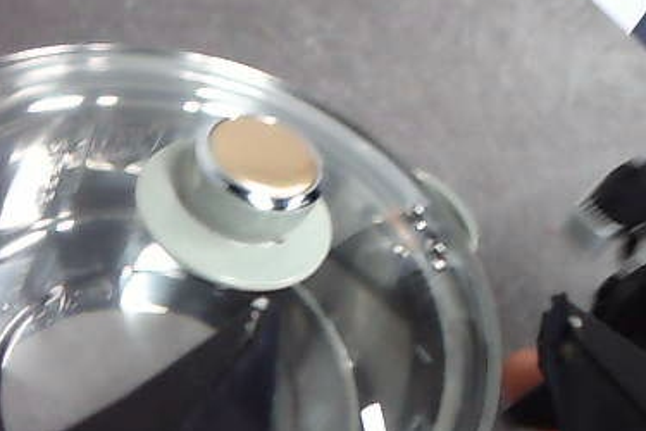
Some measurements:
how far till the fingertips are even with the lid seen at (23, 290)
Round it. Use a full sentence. Along the gripper's pointing direction, the lid seen at (23, 290) lies ahead of the fingertips by 18 cm.
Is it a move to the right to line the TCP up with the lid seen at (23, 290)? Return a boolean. False
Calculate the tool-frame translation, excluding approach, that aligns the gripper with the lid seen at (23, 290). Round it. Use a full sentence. To line the gripper up with the lid seen at (23, 290) in its own frame, it should move 17 cm to the left and 10 cm down.
